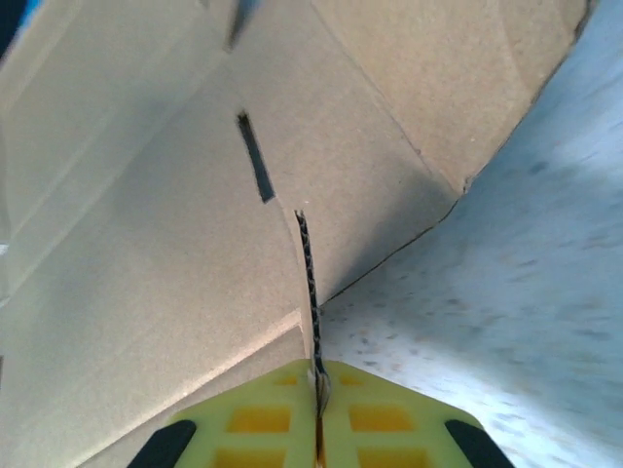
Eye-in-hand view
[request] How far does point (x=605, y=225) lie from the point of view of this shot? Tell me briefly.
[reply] Looks like 11.2 centimeters.
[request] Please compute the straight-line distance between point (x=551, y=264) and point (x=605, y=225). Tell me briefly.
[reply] That's roughly 1.8 centimeters.
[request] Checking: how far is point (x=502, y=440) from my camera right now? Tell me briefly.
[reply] 11.6 centimeters from the camera.
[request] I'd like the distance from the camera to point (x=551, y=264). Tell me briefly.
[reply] Close to 11.7 centimeters.
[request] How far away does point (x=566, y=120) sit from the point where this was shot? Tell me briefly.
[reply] Maybe 12.2 centimeters.
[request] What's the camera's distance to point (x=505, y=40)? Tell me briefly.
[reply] Looks like 13.4 centimeters.
